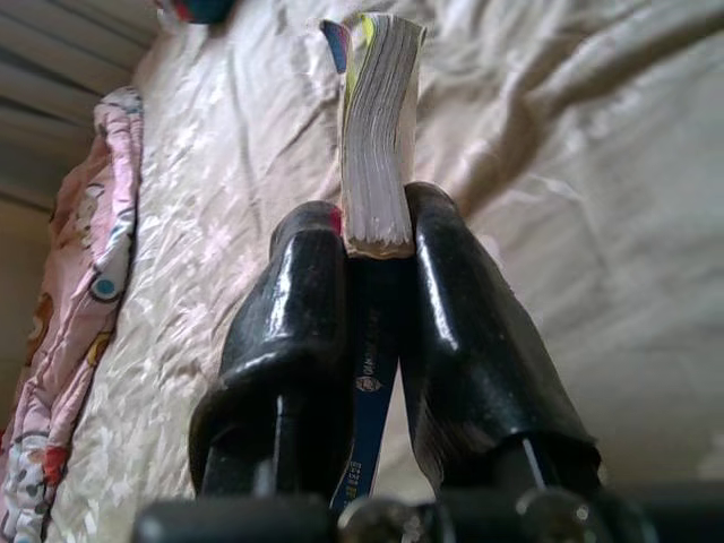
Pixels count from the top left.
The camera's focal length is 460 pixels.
What's the as-the-crow-flies distance from point (577, 189) to point (71, 406) (centimetres)?
85.6 cm
From where the camera stands, is point (601, 68) or point (665, 468) closer?
point (665, 468)
Give me the range from the camera to point (477, 46). Answer in centimetres.
35.9 cm
